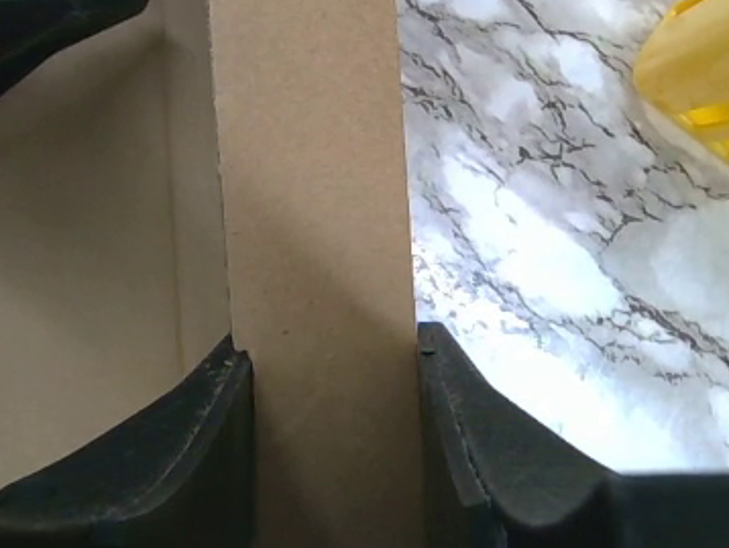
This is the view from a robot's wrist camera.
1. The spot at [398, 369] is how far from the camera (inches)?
4.9 in
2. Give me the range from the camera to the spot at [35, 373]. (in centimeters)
24.0 cm
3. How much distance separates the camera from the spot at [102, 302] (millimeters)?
241 mm
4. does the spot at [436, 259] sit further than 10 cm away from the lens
yep
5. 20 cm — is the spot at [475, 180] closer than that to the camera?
nope
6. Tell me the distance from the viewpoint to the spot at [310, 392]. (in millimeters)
122 mm
